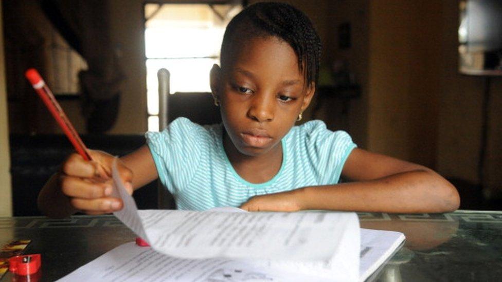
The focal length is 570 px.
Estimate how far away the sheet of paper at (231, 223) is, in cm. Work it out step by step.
Opposite edges: (111, 169), (359, 226)
Actual size ≈ 22.7 cm
Size in pixels = √((359 - 111)² + (226 - 169)²) = 254 px
Distance = focal length × actual size / size in pixels = 570 × 22.7 / 254 = 50.9 cm
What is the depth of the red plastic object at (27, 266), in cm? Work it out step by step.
Opposite edges: (9, 266), (41, 264)
Actual size ≈ 3.4 cm
Size in pixels = √((41 - 9)² + (266 - 264)²) = 32 px
Distance = focal length × actual size / size in pixels = 570 × 3.4 / 32 = 60.6 cm
